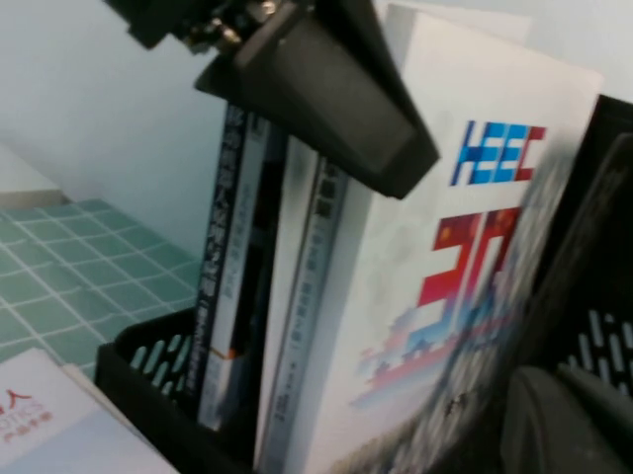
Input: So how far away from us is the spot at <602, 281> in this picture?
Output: approximately 0.388 meters
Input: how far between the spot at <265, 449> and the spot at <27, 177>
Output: approximately 0.590 meters
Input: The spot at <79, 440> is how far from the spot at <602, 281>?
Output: approximately 0.322 meters
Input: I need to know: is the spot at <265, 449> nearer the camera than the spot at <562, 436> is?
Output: nope
